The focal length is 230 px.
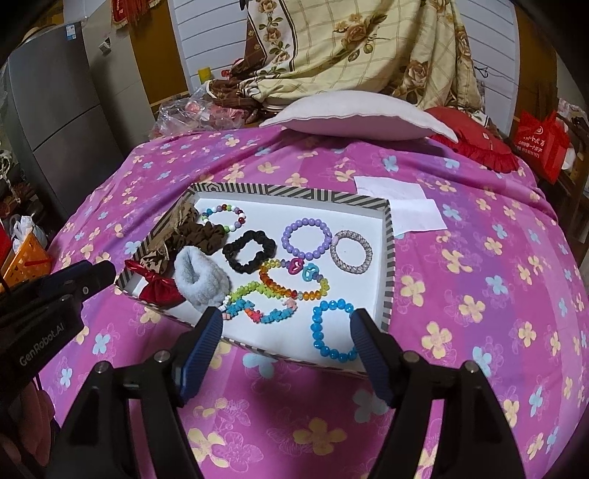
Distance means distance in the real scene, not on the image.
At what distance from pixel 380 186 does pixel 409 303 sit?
216mm

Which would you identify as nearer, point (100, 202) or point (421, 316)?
point (421, 316)

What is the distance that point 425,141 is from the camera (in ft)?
1.521

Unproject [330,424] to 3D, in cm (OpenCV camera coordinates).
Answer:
(4.2, 15.5, 15.7)

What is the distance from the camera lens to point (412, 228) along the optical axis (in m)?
0.286

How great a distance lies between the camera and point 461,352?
0.171 metres

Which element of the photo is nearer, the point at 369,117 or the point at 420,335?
the point at 420,335

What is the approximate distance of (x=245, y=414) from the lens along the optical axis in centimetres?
17.1

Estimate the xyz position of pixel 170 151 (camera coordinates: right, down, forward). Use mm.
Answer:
(-374, -331, 619)

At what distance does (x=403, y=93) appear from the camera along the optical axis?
2.011 ft

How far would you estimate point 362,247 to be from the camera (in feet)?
0.916

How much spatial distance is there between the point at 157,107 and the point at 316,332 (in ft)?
5.036

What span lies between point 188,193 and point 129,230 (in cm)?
14.5

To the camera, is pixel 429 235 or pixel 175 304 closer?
pixel 175 304

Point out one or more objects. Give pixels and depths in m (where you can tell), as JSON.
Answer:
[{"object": "striped tray", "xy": [388, 258], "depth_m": 0.235}, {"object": "blue bracelet", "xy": [333, 330]}, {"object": "pink floral bedspread", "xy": [479, 295]}, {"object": "orange bracelet", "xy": [295, 278]}]

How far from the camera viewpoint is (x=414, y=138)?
406 millimetres

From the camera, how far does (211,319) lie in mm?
102

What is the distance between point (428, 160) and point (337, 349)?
41.3cm
